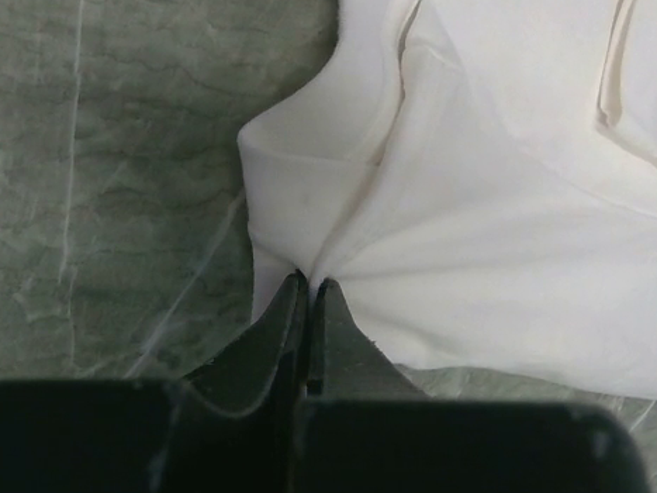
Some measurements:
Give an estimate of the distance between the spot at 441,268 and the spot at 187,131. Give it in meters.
~0.101 m
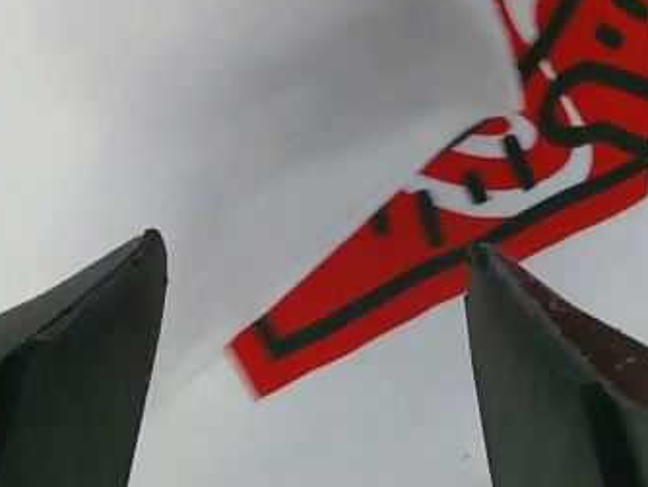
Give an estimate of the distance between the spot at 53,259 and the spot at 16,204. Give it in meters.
~0.019 m
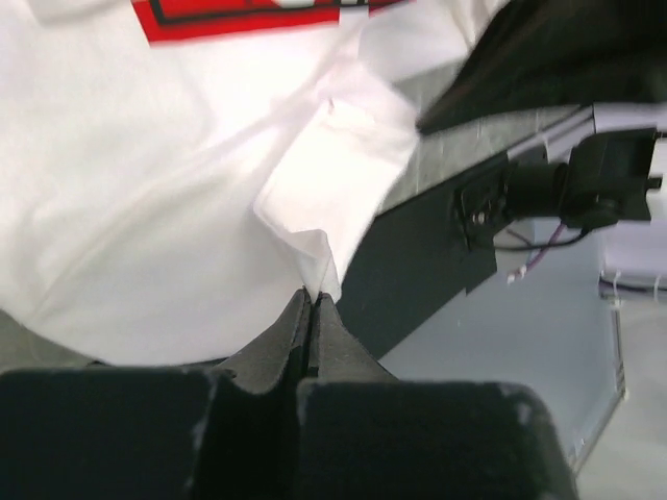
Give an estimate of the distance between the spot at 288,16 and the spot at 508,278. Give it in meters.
~0.378 m
